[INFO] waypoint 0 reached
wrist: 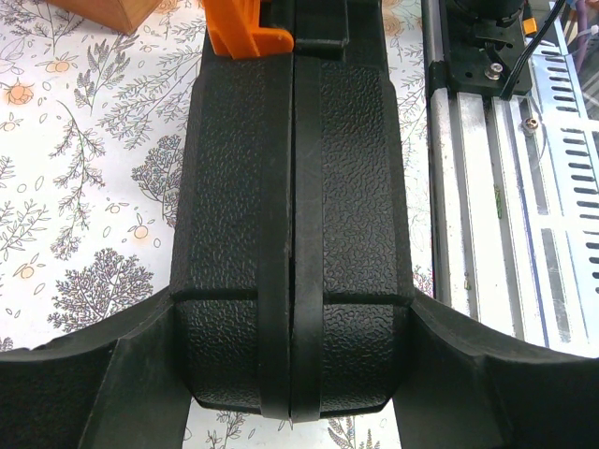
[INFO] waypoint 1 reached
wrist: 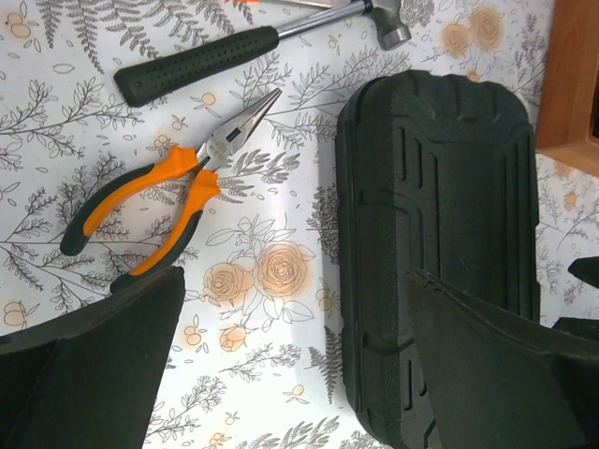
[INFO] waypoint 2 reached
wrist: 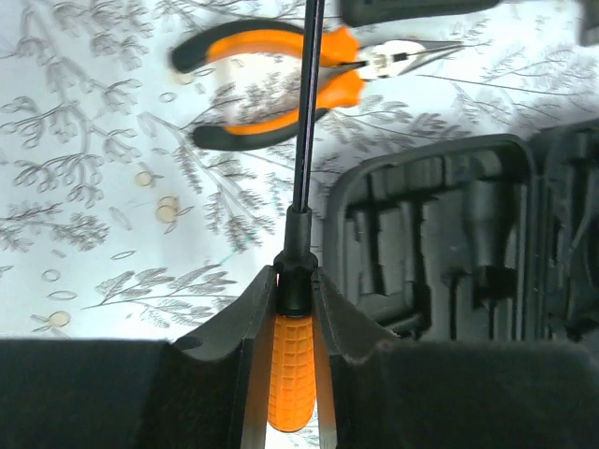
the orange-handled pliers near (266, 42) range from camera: 7 in
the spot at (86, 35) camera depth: 6 in
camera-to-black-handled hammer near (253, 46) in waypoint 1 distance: 9 in
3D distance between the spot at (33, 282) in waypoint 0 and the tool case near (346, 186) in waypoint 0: 9 in
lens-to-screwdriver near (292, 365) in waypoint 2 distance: 6 in
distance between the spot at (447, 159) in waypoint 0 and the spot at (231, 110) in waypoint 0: 9 in
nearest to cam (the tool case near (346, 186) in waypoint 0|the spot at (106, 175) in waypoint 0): the tool case near (346, 186) in waypoint 0
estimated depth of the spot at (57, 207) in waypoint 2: 7 in
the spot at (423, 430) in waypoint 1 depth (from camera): 9 in
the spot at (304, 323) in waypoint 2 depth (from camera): 6 in
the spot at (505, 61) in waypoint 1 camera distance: 13 in
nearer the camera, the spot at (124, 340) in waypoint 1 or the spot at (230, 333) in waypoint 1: the spot at (124, 340) in waypoint 1
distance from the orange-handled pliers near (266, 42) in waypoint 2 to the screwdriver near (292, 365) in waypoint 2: 6 in
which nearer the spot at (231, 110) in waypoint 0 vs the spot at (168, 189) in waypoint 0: the spot at (231, 110) in waypoint 0
